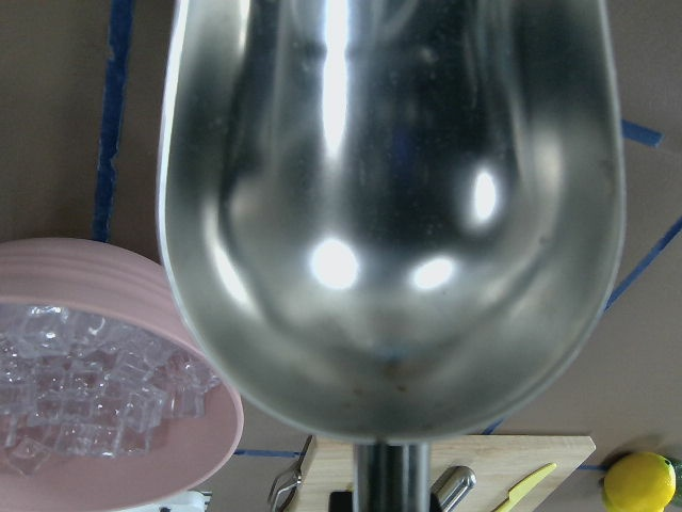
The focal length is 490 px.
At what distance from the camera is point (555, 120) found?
0.160 meters

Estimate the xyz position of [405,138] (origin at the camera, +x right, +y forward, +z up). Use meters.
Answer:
(0.020, 0.154, 0.036)

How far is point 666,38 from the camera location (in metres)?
0.275

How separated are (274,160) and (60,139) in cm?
16.8

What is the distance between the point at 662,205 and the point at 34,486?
475 millimetres

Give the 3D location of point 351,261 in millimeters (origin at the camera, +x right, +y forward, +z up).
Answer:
(3, 149, -2)

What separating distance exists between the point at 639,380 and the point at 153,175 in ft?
1.656

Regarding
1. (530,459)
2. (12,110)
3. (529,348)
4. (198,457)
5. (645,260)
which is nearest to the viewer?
(529,348)

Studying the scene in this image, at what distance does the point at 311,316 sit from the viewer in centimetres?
14.0

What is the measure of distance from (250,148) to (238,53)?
0.029 m

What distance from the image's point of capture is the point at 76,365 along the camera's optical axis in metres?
0.281

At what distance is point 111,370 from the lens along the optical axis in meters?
0.292

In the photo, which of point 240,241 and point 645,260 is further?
point 645,260

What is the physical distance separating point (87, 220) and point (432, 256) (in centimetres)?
22.9

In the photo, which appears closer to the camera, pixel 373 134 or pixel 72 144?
pixel 373 134

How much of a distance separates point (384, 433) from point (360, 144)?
0.281ft

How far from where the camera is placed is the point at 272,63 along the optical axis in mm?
153

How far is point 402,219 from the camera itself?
151 millimetres

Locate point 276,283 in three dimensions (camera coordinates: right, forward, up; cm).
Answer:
(-1.9, 14.3, -0.8)

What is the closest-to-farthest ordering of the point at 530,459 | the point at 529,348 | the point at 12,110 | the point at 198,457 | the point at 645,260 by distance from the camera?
the point at 529,348 < the point at 12,110 < the point at 198,457 < the point at 645,260 < the point at 530,459

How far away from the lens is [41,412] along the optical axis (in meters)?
0.305

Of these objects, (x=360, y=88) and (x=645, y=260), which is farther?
(x=645, y=260)

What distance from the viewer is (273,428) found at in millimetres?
463
